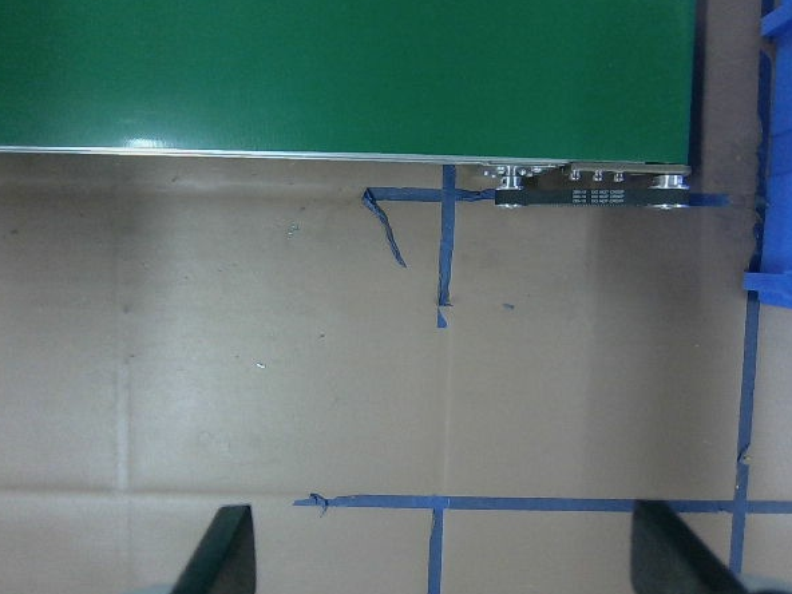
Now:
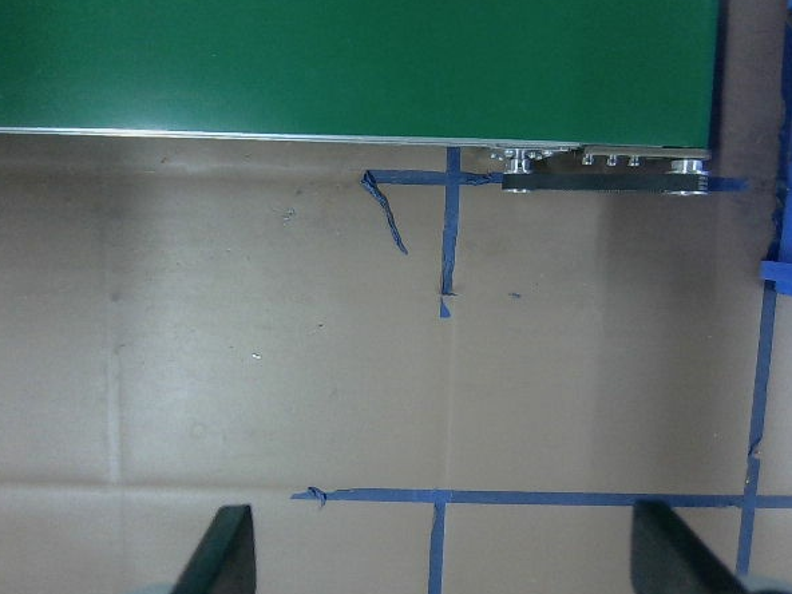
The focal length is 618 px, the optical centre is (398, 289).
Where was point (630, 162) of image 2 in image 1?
[615, 178]
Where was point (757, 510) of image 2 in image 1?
[748, 515]
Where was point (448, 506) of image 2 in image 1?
[446, 512]
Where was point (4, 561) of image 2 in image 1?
[13, 568]
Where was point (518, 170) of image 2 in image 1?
[510, 186]
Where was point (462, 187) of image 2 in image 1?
[457, 204]
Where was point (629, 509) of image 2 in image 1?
[625, 513]
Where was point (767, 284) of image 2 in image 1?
[750, 294]
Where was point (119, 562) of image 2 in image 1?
[125, 569]
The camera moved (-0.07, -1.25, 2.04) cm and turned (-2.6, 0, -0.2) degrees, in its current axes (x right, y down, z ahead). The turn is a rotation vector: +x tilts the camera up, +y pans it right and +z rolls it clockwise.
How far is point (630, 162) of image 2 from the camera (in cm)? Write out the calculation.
In image 1: (615, 178)
Lens distortion: small
With the camera's turn undone = (615, 178) rotated by (2.6, 0, 0.2) degrees = (617, 150)
Parallax in x = 617 - 630 = -13 px
Pixels from centre = 617 - 398 = 219 px
Depth = (focal length * move right - pixels from centre * move ahead) / parallax = (618 * (-0.07) - 219 * 2.04) / (-13) = (-43.26 - 446.76) / (-13) = -490.02 / (-13) = 37.7 cm
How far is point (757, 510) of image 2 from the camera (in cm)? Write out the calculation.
In image 1: (748, 515)
Lens distortion: small
With the camera's turn undone = (748, 515) rotated by (2.6, 0, 0.2) degrees = (742, 485)
Parallax in y = 485 - 510 = -25 px
Pixels from centre = 485 - 289 = 196 px
Depth = (focal length * move down - pixels from centre * move ahead) / parallax = (618 * (-1.25) - 196 * 2.04) / (-25) = (-772.5 - 399.84) / (-25) = -1172.34 / (-25) = 46.9 cm
